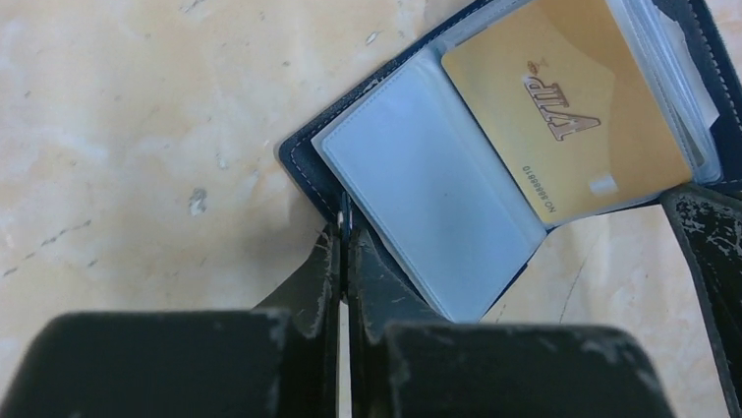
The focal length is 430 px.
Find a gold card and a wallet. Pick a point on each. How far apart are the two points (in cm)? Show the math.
Gold card: at (544, 73), depth ≈ 14.8 cm
Wallet: at (559, 107), depth ≈ 15.2 cm
Offset in the image plane ≈ 1.3 cm
Depth offset = 15.2 - 14.8 = 0.4 cm
Distance = sqrt(offset in the image plane^2 + depth offset^2) = sqrt(1.3^2 + 0.4^2) = 1.4 cm
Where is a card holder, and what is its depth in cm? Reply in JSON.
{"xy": [354, 151], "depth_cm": 14.7}
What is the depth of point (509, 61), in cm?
15.1
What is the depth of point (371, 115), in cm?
15.0
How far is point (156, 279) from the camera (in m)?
0.129
